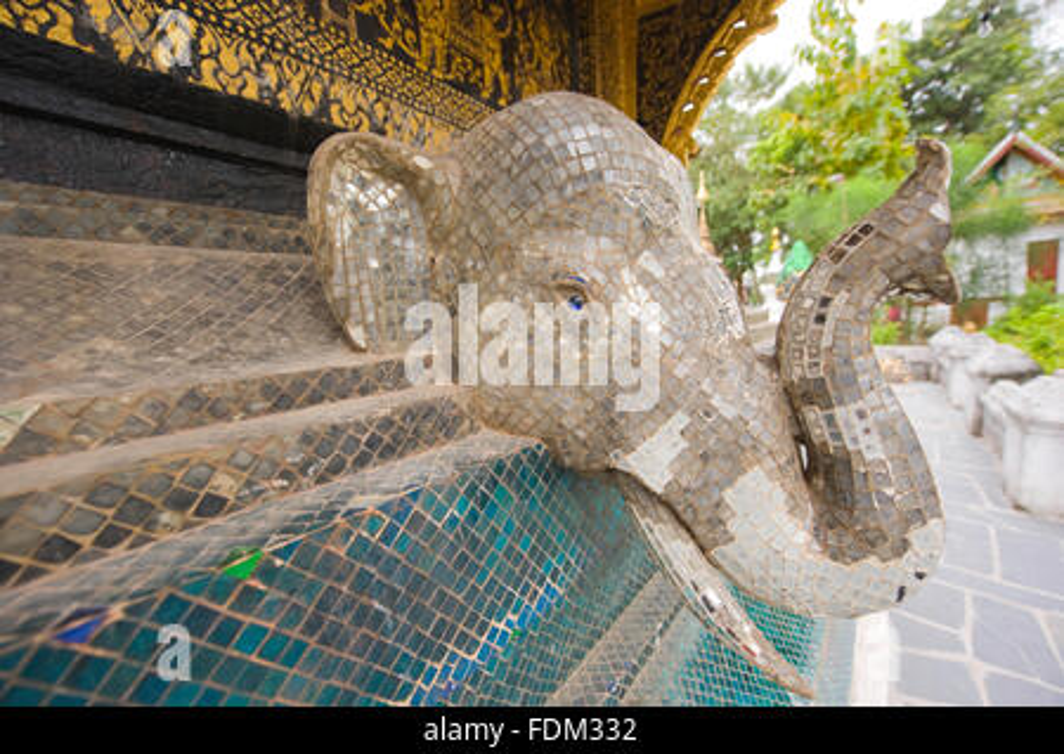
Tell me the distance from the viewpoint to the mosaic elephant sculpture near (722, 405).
Around 47.0 cm.
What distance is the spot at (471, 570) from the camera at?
That's 45.3 cm.
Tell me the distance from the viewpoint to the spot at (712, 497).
Maybe 47.1 cm.
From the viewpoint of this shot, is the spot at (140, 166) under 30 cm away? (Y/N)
N
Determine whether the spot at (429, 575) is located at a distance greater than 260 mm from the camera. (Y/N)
Y
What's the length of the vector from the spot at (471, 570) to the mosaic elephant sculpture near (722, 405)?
Roughly 25.7 cm.
